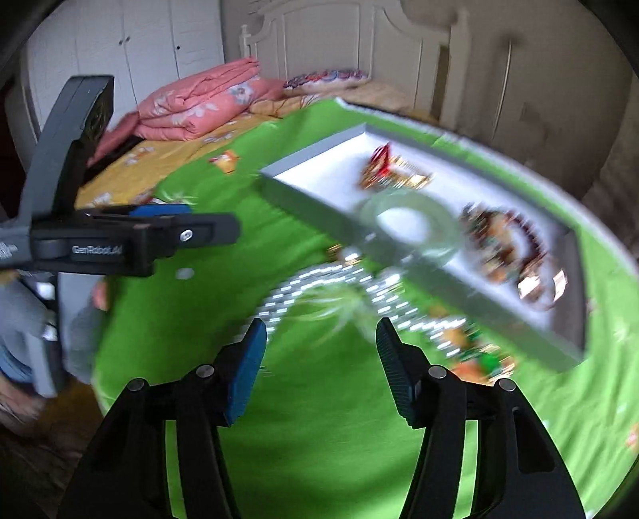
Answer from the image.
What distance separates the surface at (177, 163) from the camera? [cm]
68.6 centimeters
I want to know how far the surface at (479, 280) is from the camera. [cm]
15.3 centimeters
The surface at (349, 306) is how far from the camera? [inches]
5.8 inches
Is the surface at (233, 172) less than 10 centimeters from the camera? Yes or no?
No
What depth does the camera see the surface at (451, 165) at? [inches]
9.2 inches
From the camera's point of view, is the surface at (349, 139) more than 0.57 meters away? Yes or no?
No
